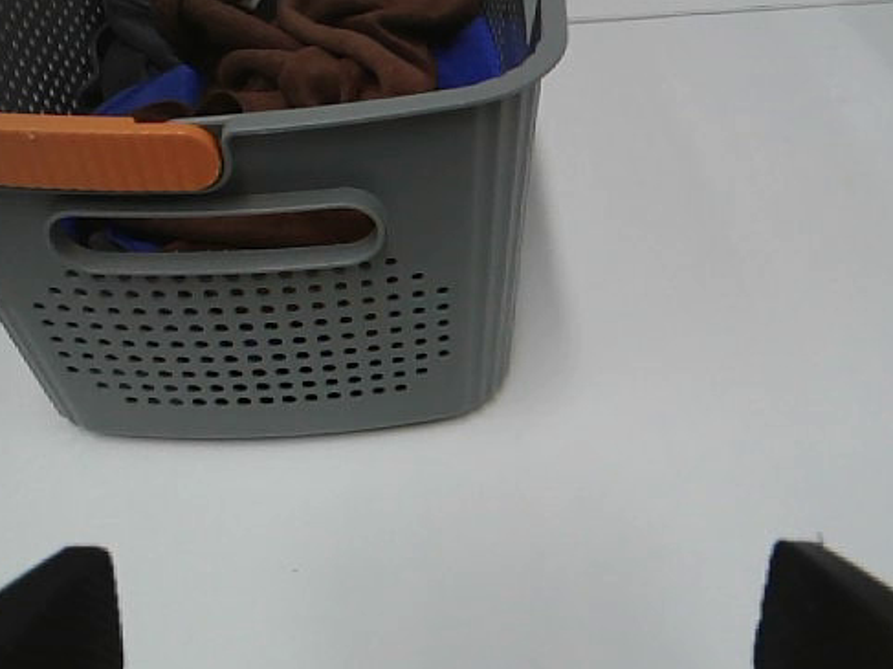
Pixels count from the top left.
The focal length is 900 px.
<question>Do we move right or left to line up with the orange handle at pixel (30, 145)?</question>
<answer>left</answer>
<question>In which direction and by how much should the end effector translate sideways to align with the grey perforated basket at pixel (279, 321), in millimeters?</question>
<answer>left by 62 mm</answer>
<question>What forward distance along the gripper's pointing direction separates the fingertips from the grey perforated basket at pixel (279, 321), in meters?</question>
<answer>~0.255 m</answer>
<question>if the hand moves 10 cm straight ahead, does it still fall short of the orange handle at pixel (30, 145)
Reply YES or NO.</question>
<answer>YES</answer>
